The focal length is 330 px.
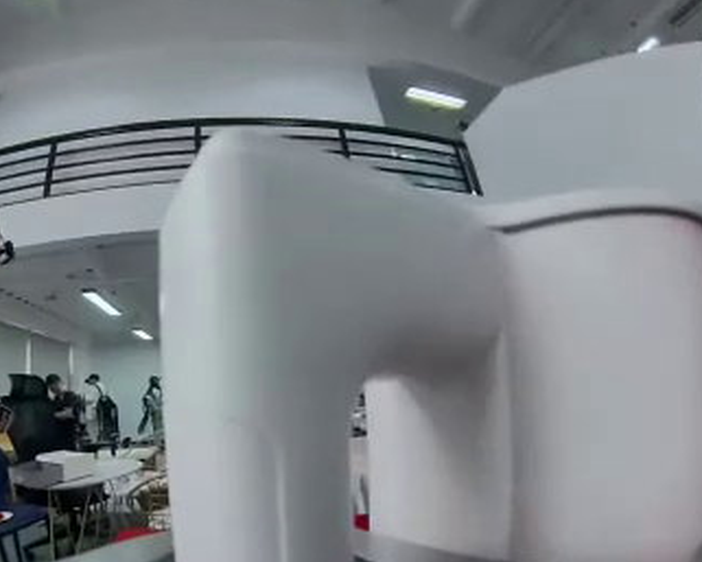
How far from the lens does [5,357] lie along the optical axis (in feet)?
9.502

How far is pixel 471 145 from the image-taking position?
397.0 centimetres

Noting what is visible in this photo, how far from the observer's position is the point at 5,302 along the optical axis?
299.5 centimetres

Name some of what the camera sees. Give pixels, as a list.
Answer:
- handle (259, 449)

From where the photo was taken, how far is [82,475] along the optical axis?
30.62 inches

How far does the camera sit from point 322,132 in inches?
139.58

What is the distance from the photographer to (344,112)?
3805 millimetres

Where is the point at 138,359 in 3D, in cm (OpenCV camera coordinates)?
(-411.6, 141.1, 543.7)

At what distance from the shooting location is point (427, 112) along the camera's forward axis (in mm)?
5969

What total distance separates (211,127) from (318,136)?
108.1 centimetres

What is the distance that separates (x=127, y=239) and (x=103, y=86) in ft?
6.719

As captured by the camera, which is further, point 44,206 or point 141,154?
point 141,154

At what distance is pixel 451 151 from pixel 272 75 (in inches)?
87.69

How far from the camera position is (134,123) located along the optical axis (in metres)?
2.781

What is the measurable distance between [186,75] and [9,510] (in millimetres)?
4201

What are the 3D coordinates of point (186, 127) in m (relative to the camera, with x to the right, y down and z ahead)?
(-1.499, -1.587, 2.977)
